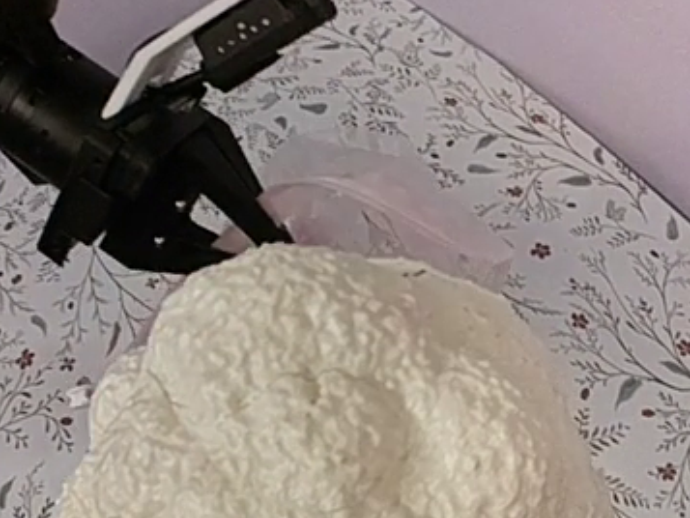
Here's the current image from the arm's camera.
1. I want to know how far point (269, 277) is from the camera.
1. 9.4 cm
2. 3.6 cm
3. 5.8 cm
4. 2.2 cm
1
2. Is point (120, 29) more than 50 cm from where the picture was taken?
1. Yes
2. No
1
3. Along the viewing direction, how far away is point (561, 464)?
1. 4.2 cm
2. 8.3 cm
2
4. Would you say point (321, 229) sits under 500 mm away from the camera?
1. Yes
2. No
1
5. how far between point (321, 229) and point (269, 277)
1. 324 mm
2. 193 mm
2
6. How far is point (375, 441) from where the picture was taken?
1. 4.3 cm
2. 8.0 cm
2
